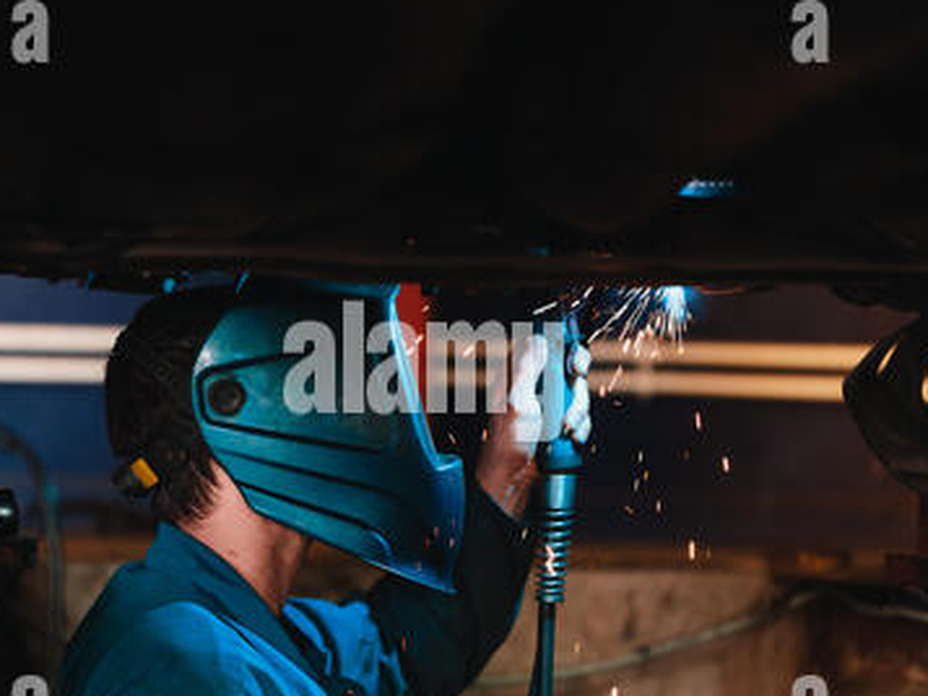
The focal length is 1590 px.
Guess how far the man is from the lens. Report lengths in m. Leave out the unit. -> 1.36
